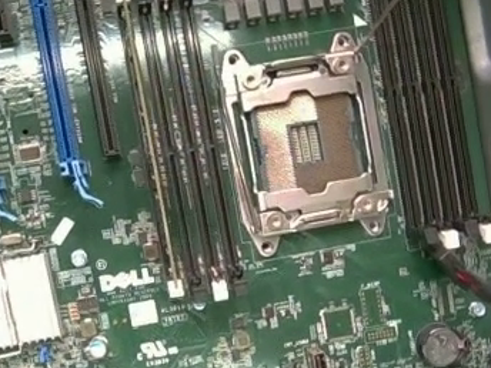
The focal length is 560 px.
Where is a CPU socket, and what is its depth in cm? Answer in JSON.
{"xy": [303, 133], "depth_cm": 28.0}
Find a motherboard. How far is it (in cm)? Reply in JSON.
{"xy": [191, 179], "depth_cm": 27.5}
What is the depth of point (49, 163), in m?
0.277
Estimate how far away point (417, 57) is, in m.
0.283
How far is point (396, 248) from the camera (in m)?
0.287
